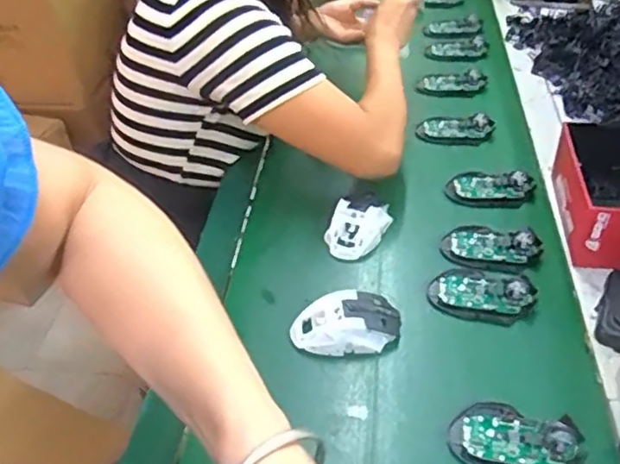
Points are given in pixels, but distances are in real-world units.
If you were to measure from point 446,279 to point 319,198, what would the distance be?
0.944ft

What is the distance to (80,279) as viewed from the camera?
1.136ft

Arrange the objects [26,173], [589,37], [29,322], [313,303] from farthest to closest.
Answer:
[29,322] → [589,37] → [313,303] → [26,173]

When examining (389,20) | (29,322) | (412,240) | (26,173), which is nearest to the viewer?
(26,173)

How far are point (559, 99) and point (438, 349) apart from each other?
559 millimetres

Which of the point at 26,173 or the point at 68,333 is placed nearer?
the point at 26,173

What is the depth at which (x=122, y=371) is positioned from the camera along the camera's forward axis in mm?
1644

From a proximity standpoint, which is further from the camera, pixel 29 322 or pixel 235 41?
pixel 29 322

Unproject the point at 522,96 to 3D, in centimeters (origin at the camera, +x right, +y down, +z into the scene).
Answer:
(35.9, -22.9, 107.7)

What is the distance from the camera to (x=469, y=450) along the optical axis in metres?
0.582

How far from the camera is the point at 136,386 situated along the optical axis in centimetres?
162.5

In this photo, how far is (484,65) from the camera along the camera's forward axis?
1.131 m

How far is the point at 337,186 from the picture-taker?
3.167 feet

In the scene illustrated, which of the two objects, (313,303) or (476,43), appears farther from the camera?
(476,43)

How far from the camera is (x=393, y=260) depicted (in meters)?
0.783

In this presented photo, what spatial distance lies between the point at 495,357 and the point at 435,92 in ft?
1.784

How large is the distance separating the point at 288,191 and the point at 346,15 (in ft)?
1.143

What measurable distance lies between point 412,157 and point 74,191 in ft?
2.232

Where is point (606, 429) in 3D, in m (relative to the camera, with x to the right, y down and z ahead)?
(0.275, 0.184, 0.591)

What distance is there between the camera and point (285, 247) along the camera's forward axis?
0.805m

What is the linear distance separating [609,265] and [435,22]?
711 millimetres

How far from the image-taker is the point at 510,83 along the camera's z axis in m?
1.098

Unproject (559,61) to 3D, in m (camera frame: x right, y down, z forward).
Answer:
(0.436, -0.297, 1.113)
